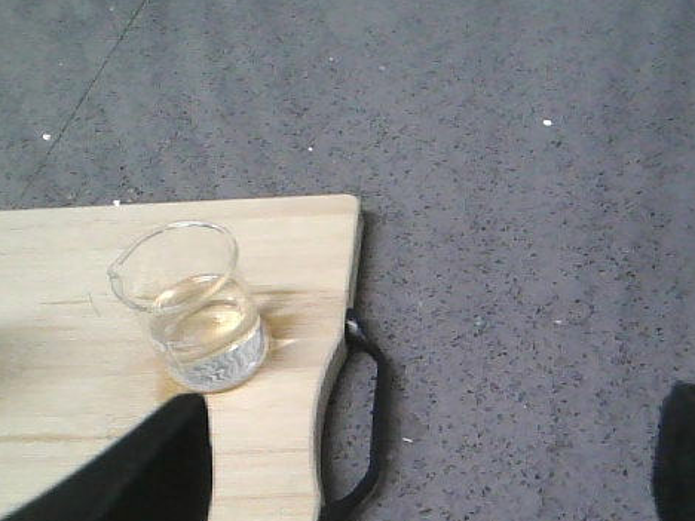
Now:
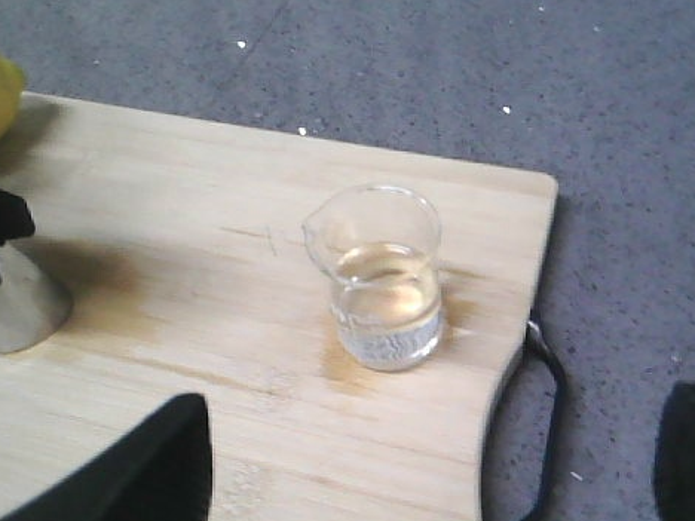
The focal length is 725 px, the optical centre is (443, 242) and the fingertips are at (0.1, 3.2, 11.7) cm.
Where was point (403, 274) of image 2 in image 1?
[218, 302]
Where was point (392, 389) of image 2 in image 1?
[226, 405]
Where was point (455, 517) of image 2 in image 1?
[295, 497]
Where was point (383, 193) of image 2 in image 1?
[179, 230]
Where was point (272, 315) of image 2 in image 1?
[102, 369]
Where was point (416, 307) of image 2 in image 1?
[235, 327]
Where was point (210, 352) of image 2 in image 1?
[44, 416]
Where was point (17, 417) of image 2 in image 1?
out of view
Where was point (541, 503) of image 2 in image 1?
[373, 468]
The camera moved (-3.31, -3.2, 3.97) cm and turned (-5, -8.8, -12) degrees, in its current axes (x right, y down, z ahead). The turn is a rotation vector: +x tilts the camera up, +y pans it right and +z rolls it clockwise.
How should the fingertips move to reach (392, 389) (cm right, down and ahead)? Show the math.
Match in image 1: (226, 405)
Lens distortion: small
Without the rotation = (226, 405) rotated by (5, 8.8, 12) degrees = (323, 301)
Parallax in y = 301 - 389 = -88 px
Pixels from centre = 301 - 242 = 59 px
Depth = (focal length · move down - pixels from centre · move ahead) / parallax = (725 · (-3.2) - 59 · 3.97) / (-88) = (-2320 - 234.23) / (-88) = -2554.23 / (-88) = 29.0 cm
Right of the camera = (x - centre x) · depth / focal length = (392 - 443) · 29.0 / 725 = -2.0 cm
Down from the camera = (y - centre y) · depth / focal length = (389 - 242) · 29.0 / 725 = 5.9 cm
From the fingertips = (right, down, depth) - fingertips = (-2.0, 5.9, 29.0) - (0.1, 3.2, 11.7) = (-2.1, 2.7, 17.3) cm
Between the fingers? no
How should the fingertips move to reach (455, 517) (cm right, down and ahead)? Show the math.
Match in image 1: (295, 497)
Lens distortion: small
Without the rotation = (295, 497) rotated by (5, 8.8, 12) degrees = (369, 400)
Parallax in y = 400 - 517 = -117 px
Pixels from centre = 400 - 242 = 158 px
Depth = (focal length · move down - pixels from centre · move ahead) / parallax = (725 · (-3.2) - 158 · 3.97) / (-117) = (-2320 - 627.26) / (-117) = -2947.26 / (-117) = 25.2 cm
Right of the camera = (x - centre x) · depth / focal length = (455 - 443) · 25.2 / 725 = 0.4 cm
Down from the camera = (y - centre y) · depth / focal length = (517 - 242) · 25.2 / 725 = 9.6 cm
From the fingertips = (right, down, depth) - fingertips = (0.4, 9.6, 25.2) - (0.1, 3.2, 11.7) = (0.3, 6.4, 13.5) cm
Between the fingers? no
